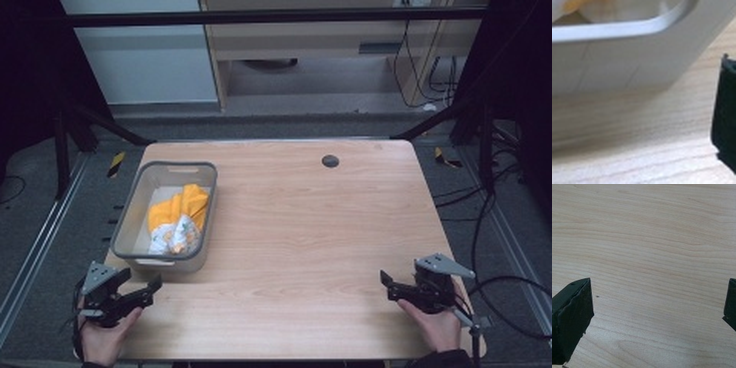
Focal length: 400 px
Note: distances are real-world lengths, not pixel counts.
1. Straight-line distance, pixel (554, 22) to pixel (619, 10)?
0.028 meters
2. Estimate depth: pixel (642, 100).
0.196 meters
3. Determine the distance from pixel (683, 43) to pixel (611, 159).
0.055 meters
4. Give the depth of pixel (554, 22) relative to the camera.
0.171 meters
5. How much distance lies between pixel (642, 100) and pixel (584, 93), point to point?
0.031 meters
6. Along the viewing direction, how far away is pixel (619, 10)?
0.171 meters
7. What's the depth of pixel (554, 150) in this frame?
0.164 meters
